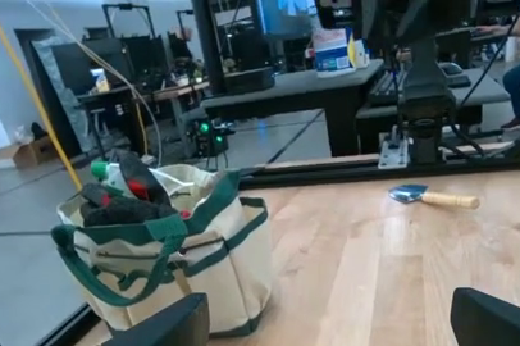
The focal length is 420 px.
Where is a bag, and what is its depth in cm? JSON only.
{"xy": [138, 265], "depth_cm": 32.1}
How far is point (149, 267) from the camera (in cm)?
31.9
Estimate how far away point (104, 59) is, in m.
4.36
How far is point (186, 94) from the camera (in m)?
4.59
